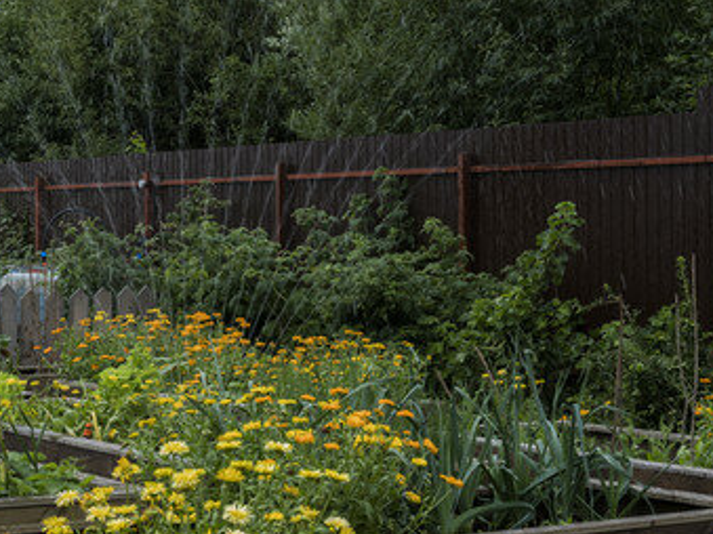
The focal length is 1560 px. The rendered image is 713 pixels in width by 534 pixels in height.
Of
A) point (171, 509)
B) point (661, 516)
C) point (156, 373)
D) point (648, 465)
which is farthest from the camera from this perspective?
point (156, 373)

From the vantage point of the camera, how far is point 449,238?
41.1 ft

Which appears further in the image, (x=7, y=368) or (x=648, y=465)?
(x=7, y=368)

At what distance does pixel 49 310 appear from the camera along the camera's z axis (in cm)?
1119

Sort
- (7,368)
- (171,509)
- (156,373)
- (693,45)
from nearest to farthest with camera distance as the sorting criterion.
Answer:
(171,509), (156,373), (7,368), (693,45)

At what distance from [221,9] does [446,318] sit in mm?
18075

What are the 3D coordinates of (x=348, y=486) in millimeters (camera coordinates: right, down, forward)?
(-26, 689, 4889)

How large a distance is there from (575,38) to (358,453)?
47.2ft

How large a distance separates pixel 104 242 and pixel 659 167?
21.5 ft

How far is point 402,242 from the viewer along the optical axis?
13500 millimetres

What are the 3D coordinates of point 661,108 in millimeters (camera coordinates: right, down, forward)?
(3694, -1922, 18981)

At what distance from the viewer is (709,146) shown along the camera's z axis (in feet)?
35.2

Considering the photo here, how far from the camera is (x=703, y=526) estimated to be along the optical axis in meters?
5.33

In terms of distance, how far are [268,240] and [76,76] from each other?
1548 cm

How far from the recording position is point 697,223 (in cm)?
1080

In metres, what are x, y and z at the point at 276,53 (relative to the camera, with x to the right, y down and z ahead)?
(-1.42, -3.78, 27.78)

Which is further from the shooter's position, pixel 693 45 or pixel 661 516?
pixel 693 45

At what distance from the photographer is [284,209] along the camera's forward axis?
1502 centimetres

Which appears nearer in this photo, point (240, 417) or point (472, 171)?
point (240, 417)

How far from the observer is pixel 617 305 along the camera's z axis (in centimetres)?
1137

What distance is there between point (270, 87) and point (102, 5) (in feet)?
11.4

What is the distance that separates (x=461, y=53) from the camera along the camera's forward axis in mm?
18699

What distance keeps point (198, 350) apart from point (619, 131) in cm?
467
